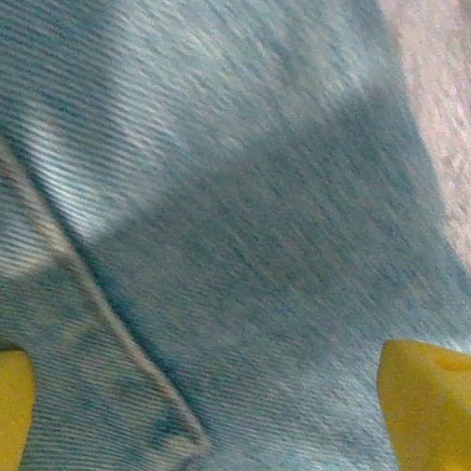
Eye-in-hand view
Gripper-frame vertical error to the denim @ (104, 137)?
4.0 cm up
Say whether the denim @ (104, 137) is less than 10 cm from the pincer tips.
yes
